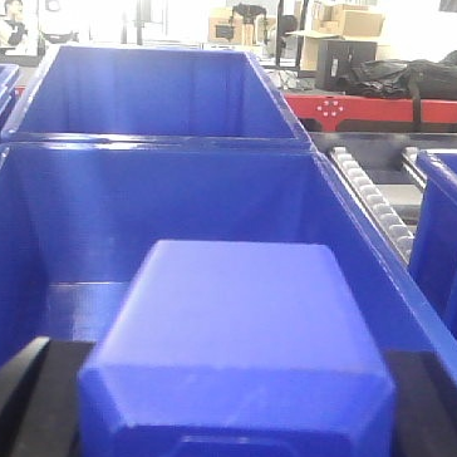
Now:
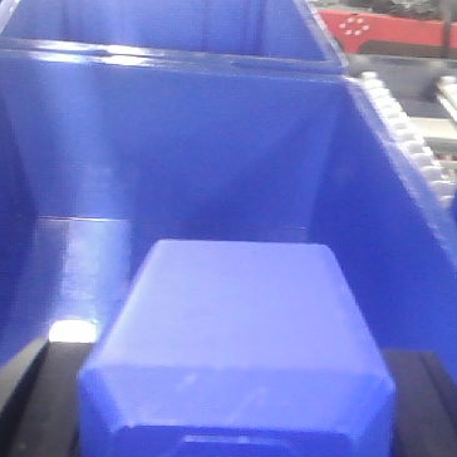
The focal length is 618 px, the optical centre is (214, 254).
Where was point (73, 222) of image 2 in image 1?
[80, 287]
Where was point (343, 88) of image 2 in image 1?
[309, 160]
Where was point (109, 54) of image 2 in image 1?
[110, 141]
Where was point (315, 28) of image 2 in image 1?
[285, 111]
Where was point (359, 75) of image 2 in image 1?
[330, 150]
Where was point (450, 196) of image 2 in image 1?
[409, 247]
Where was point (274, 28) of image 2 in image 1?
[251, 113]
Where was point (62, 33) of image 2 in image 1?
[68, 126]
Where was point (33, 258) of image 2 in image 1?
[47, 317]
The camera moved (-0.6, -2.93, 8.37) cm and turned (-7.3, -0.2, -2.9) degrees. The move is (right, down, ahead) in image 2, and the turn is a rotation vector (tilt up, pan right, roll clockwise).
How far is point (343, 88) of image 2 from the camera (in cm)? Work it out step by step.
In image 1: (309, 160)
Lens distortion: small
With the camera's turn undone = (309, 160) rotated by (7.3, 0.2, 2.9) degrees = (321, 83)
Parallax in x = 321 - 343 = -22 px
Pixels from centre = 321 - 214 = 107 px
Depth = (focal length × move right - pixels from centre × move ahead) / parallax = (618 × (-0.6) - 107 × 8.37) / (-22) = (-370.8 - 895.59) / (-22) = -1266.39 / (-22) = 57.6 cm
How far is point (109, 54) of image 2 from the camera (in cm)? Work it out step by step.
In image 1: (110, 141)
Lens distortion: small
With the camera's turn undone = (110, 141) rotated by (7.3, 0.2, 2.9) degrees = (117, 52)
Parallax in x = 117 - 109 = 8 px, too small to triangulate
Depth by eye ≈ 56.4 cm
